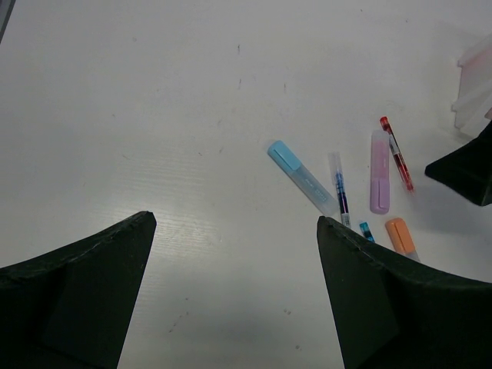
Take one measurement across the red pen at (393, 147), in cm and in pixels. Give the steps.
Actual size ≈ 11.5 cm
Opposite edges: (382, 117), (411, 192)
Apparent size = sqrt((411 - 382)^2 + (192 - 117)^2) = 80 px
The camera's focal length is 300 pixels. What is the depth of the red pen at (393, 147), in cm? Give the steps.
Depth = focal length * actual size / apparent size = 300 * 11.5 / 80 = 43.1 cm
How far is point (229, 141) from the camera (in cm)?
39.0
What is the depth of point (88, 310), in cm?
9.0
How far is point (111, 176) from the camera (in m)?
0.355
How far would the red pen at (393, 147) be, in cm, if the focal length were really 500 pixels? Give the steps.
Depth = focal length * actual size / apparent size = 500 * 11.5 / 80 = 71.9 cm
